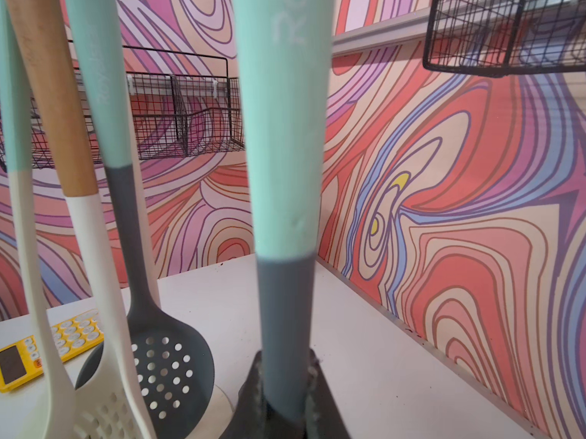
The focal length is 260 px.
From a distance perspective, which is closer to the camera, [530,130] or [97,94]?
[97,94]

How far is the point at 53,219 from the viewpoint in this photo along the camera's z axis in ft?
1.59

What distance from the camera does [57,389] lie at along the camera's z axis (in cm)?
13.8

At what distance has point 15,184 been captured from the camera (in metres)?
0.12

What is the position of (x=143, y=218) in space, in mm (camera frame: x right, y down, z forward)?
(-107, -1, 180)

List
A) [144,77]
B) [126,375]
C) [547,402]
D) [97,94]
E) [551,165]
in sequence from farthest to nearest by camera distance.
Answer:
[144,77], [547,402], [551,165], [126,375], [97,94]

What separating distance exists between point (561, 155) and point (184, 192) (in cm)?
63.4

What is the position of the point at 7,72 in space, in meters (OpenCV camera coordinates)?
(-0.139, -0.067, 0.119)

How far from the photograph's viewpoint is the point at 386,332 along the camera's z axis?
1.537 feet

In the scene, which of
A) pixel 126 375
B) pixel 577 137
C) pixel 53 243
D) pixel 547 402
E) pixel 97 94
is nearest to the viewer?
pixel 97 94

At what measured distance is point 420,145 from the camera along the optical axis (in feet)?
1.47

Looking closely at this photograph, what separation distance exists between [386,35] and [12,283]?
80.3cm

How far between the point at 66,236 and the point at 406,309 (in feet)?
2.27

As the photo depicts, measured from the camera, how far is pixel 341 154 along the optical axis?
1.974 ft

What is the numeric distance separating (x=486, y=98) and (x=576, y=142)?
0.358 ft

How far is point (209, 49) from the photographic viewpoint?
0.53 meters

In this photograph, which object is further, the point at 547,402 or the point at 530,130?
the point at 547,402

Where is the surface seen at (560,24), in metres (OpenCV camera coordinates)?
(0.285, -0.195, 0.287)

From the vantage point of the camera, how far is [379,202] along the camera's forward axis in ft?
1.76

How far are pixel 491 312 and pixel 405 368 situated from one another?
0.484 ft

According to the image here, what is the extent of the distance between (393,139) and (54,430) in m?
0.53

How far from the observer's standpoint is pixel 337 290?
0.57 meters

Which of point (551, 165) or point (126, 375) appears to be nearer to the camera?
point (126, 375)
